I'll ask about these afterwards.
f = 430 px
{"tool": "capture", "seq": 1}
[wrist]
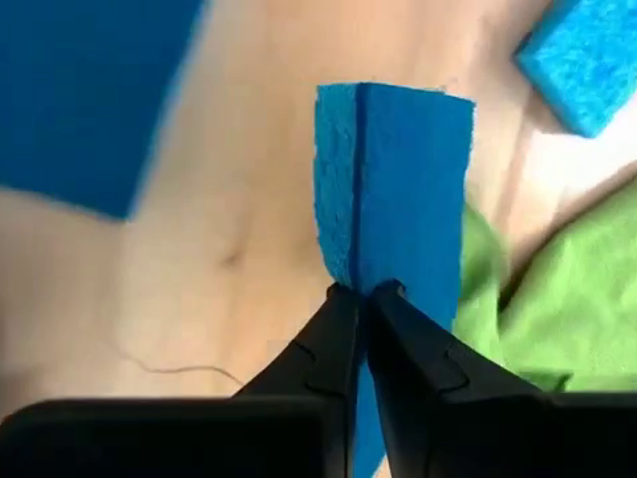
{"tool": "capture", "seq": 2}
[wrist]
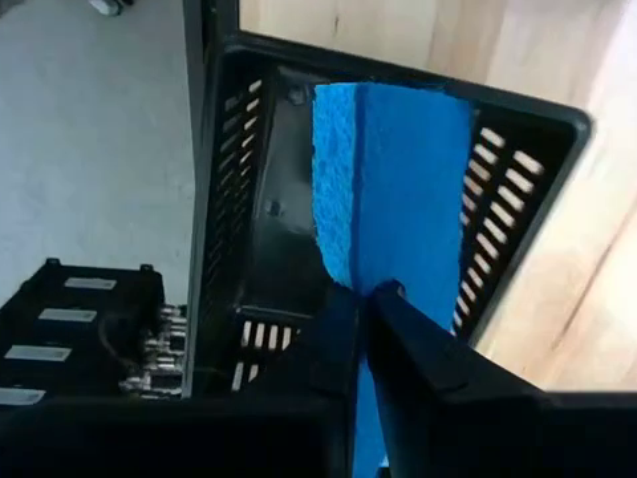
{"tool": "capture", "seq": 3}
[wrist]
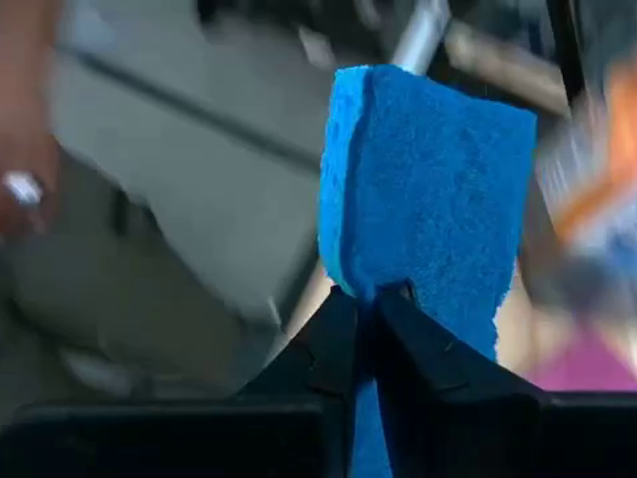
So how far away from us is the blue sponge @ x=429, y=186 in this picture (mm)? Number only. 104
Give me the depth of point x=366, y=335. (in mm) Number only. 95
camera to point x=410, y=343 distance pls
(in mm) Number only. 73
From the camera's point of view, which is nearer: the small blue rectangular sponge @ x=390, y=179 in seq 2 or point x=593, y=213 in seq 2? small blue rectangular sponge @ x=390, y=179 in seq 2
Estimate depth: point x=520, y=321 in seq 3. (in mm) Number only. 358
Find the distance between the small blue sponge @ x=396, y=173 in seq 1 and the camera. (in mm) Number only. 107
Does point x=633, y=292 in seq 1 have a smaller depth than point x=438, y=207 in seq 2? no
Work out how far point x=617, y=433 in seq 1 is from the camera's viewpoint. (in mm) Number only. 35
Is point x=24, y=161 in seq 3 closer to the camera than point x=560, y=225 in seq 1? no
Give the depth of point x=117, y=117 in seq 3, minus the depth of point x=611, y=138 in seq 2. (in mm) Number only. 1389
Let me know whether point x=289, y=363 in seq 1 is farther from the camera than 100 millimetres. no
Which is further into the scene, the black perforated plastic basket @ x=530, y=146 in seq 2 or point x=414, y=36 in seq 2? point x=414, y=36 in seq 2
